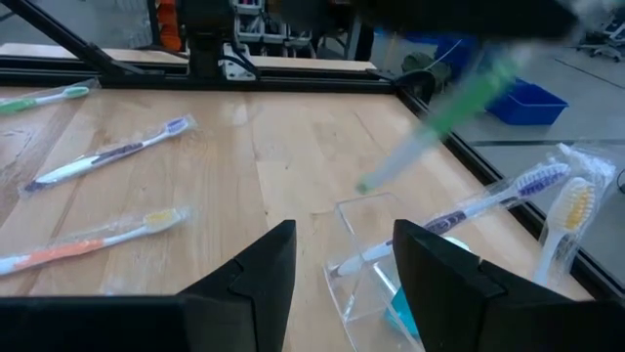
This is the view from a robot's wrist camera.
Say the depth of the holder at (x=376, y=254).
I'd estimate 24.7 centimeters.
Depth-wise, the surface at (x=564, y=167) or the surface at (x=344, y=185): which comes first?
The surface at (x=564, y=167) is in front.
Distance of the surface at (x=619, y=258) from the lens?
It's 154.7 centimeters away.
